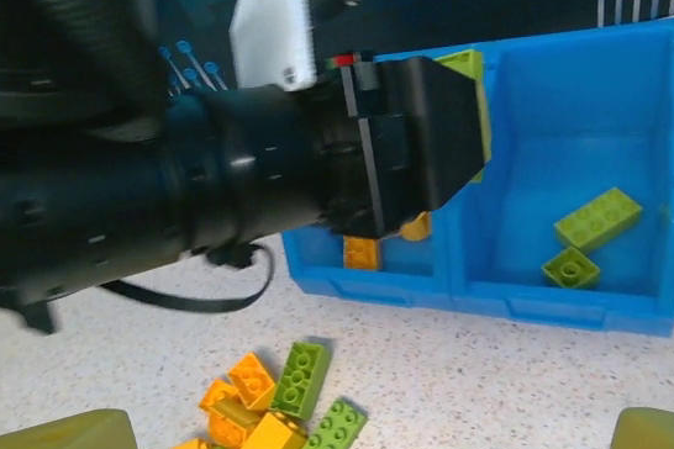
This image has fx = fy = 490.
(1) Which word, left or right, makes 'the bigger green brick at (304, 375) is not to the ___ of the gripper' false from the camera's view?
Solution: Left.
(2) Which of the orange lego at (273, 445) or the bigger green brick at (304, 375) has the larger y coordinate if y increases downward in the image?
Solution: The orange lego.
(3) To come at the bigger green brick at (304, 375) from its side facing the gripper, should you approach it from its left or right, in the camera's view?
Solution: Right.
